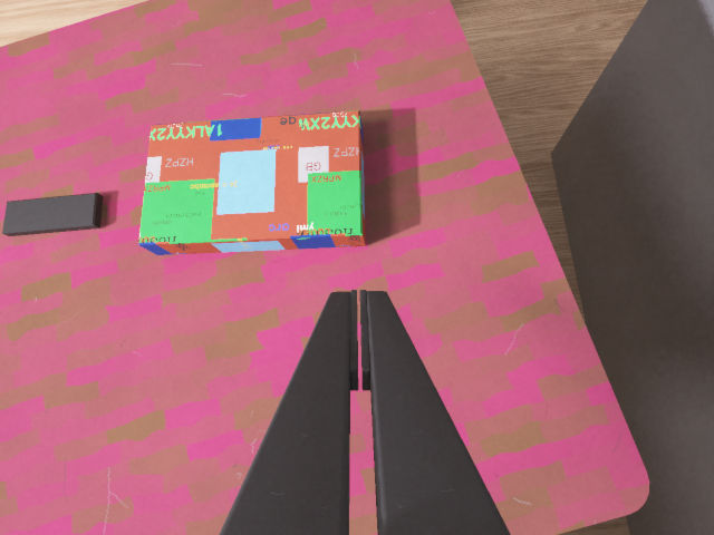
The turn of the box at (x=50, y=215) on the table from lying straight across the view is 3 deg.
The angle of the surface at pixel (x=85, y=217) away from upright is 90 deg.
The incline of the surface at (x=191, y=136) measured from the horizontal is 0 deg.
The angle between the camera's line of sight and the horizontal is 75 deg.
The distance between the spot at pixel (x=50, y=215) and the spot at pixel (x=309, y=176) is 5.7 in.
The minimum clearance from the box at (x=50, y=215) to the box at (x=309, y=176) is 1.3 in.
